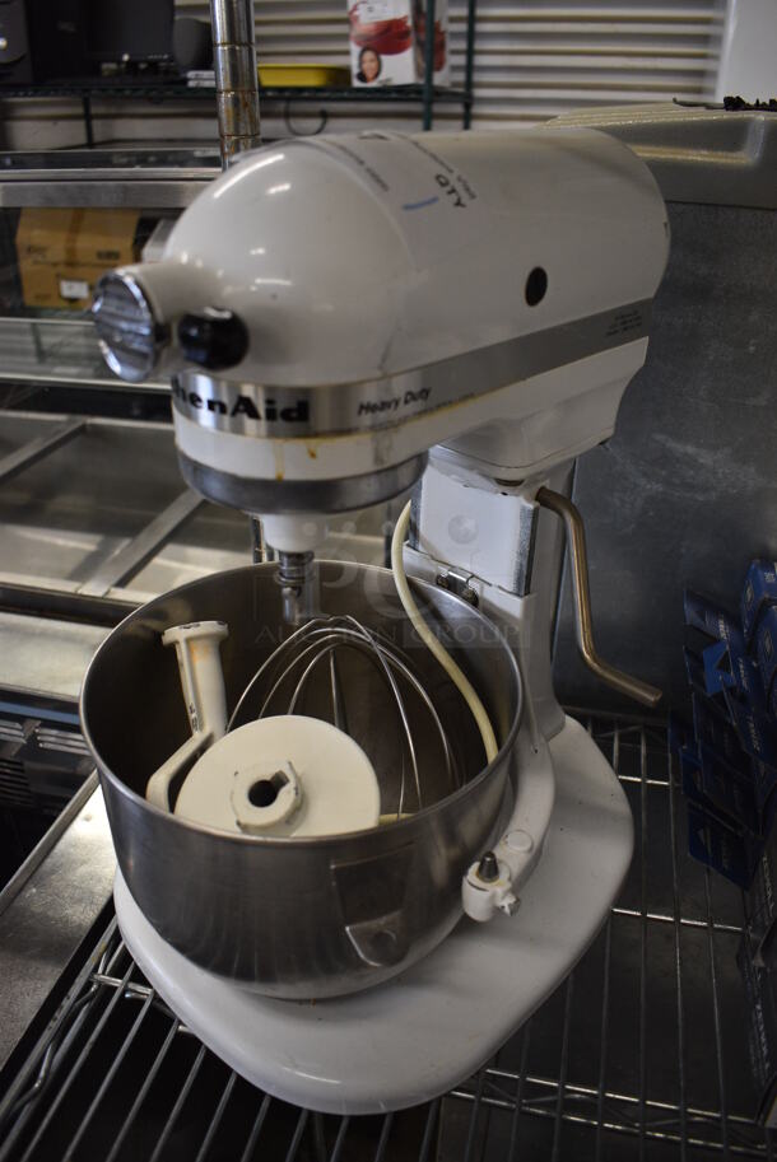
Operator: Any idea how wide the white power cord is? Report lengths in m.
Robot: 0.008 m
